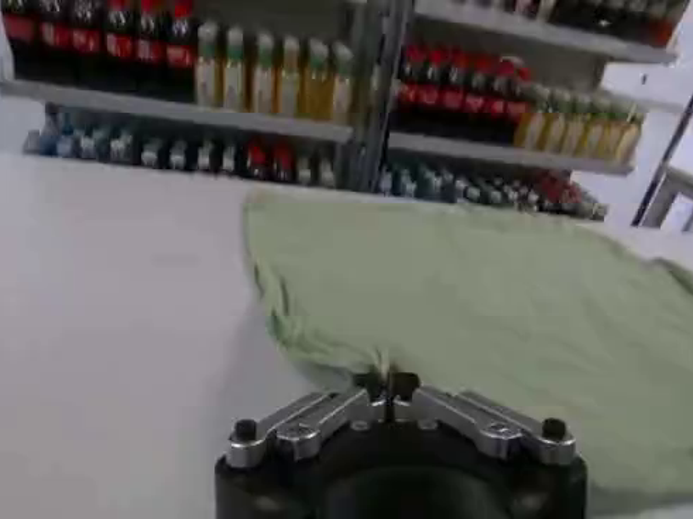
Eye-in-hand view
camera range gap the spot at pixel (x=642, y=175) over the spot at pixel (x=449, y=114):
95 centimeters
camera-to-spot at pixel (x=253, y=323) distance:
38 centimeters
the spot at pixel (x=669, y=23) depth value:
140 centimeters
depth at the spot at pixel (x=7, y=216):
46 centimeters
